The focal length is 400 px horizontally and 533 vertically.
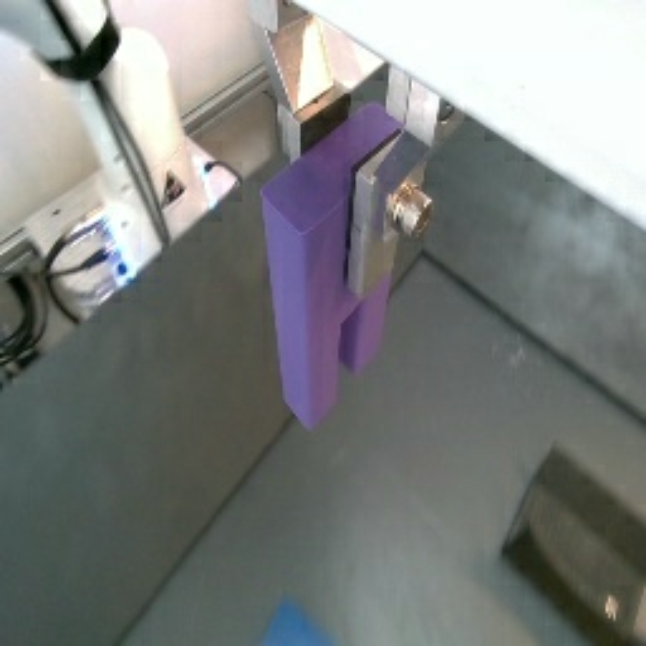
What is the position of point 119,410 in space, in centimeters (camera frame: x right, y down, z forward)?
(-18.9, 6.1, 38.0)

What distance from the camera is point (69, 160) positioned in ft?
2.544

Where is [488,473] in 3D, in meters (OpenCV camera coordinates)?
(0.201, 0.129, 0.458)

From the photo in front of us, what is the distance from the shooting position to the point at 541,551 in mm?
362

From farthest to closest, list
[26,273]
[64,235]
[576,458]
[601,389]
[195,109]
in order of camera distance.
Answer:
1. [195,109]
2. [26,273]
3. [64,235]
4. [601,389]
5. [576,458]

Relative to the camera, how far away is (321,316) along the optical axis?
15.2 centimetres

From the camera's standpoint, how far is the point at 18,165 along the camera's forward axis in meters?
0.719

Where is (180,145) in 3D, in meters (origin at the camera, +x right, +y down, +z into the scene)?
(-0.176, -0.177, 0.512)

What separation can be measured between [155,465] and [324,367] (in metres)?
0.293

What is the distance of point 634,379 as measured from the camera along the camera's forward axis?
482mm

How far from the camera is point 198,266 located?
42.1 cm

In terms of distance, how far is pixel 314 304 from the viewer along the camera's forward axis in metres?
0.144

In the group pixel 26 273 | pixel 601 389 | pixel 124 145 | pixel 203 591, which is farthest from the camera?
pixel 26 273

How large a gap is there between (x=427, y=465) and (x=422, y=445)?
0.019m

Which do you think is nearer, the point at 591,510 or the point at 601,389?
the point at 591,510

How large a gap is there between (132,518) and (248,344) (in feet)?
0.582

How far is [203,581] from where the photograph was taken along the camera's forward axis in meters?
0.411

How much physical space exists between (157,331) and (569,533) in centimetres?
46.1

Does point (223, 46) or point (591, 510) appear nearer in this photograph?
point (591, 510)

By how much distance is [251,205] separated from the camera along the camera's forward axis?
0.453 metres

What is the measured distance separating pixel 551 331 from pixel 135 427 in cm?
51.9

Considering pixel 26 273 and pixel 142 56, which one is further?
pixel 26 273

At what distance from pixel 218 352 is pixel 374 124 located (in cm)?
32.7
